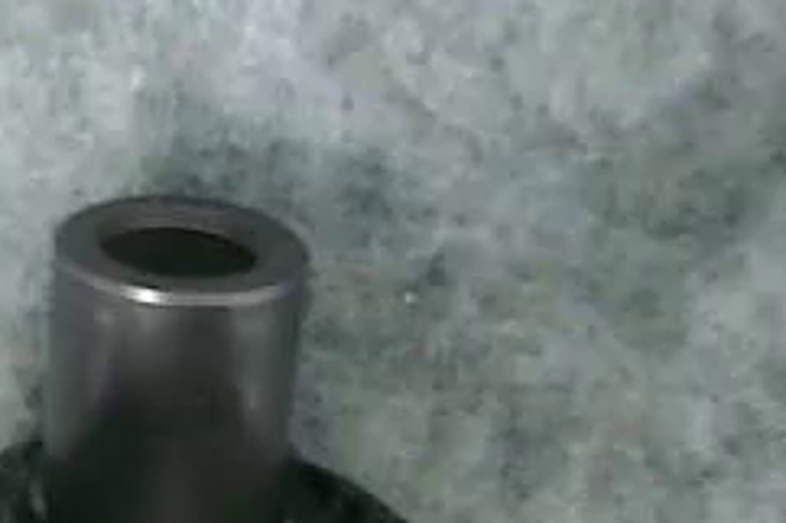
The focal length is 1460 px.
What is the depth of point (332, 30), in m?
0.11
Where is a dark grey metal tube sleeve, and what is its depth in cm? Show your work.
Pixel: (177, 293)
Edge pixels: (48, 438), (291, 460)
Apparent span = √((291 − 48)² + (460 − 438)²) = 244 px
True span ≈ 1.8 cm
Depth = focal length × true span ÷ apparent span = 1460 × 1.8 ÷ 244 = 10.8 cm
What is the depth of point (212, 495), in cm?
10.6
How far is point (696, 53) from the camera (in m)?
0.12
